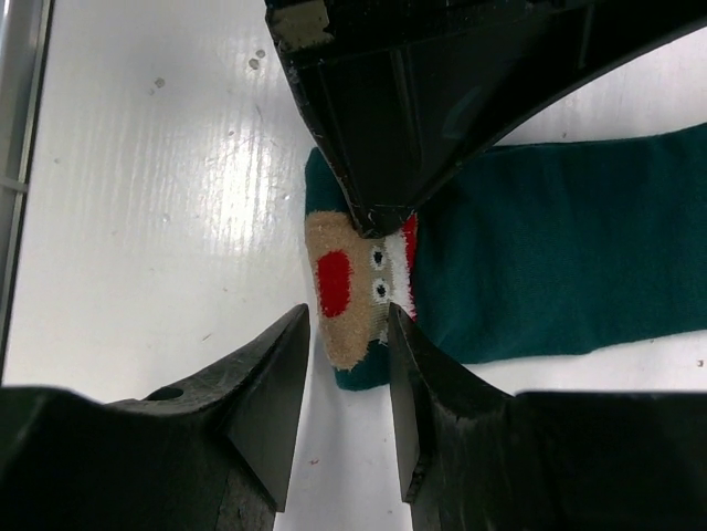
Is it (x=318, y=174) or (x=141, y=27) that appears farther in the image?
(x=141, y=27)

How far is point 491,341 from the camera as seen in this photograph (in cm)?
16.9

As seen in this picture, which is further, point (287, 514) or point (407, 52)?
point (287, 514)

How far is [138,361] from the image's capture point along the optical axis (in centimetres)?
17.0

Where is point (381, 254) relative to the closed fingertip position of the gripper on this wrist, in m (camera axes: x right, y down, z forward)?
(0.012, -0.021, 0.004)

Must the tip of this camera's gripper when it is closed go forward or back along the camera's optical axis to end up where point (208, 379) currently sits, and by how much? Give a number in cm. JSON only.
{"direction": "back", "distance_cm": 6.4}

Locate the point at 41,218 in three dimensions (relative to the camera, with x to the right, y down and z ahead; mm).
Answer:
(-128, -18, 171)

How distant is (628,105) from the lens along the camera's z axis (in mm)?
184

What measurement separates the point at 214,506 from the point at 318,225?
9.8 centimetres

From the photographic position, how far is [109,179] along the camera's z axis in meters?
0.173

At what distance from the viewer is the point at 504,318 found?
0.554 feet

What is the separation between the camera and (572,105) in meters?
0.183

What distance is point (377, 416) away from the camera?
0.173 m

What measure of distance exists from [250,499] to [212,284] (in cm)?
10.6

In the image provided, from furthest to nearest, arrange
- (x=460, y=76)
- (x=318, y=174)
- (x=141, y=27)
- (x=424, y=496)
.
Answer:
(x=141, y=27) → (x=318, y=174) → (x=460, y=76) → (x=424, y=496)

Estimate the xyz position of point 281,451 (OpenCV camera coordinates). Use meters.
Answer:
(-0.020, 0.047, 0.108)

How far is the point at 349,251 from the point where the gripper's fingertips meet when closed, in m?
0.022

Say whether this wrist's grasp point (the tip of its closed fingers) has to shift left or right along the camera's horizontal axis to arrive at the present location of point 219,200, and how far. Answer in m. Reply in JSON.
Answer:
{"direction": "left", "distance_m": 0.052}

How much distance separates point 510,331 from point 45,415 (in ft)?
0.520

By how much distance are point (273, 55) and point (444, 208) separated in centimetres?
9.5

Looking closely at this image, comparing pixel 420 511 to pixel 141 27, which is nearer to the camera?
pixel 420 511

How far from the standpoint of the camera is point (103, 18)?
17.7 cm

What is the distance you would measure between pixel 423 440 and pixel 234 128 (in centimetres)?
14.9

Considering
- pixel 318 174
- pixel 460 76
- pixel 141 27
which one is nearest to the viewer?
pixel 460 76

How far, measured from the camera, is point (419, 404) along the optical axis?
0.244 ft

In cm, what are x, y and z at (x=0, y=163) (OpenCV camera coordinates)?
(-14.4, -4.0, 17.0)

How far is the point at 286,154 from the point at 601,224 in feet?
0.433
